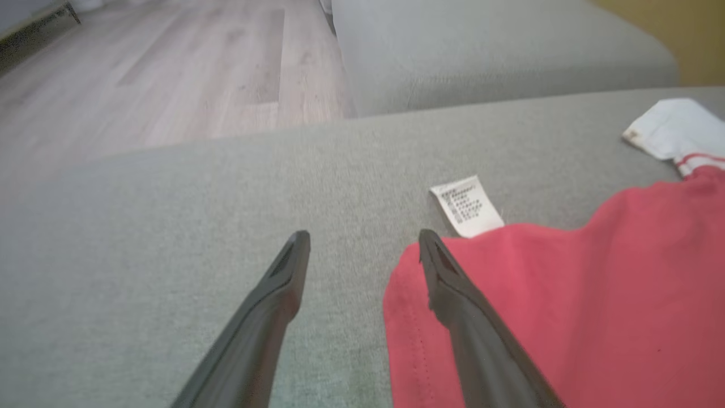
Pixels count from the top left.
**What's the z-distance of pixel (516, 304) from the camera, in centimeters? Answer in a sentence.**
From the lens, pixel (516, 304) is about 13.4 cm away.

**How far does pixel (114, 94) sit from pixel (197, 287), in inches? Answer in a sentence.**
The distance separating pixel (197, 287) and pixel (114, 94) is roughly 55.9 in.

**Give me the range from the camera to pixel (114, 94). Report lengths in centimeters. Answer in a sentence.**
From the lens, pixel (114, 94) is about 109.3 cm away.

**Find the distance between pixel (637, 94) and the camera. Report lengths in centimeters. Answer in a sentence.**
The distance between the lens and pixel (637, 94) is 30.8 cm.

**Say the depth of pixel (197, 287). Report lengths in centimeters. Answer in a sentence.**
The camera is separated from pixel (197, 287) by 15.9 cm.

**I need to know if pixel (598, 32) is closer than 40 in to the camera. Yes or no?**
Yes.

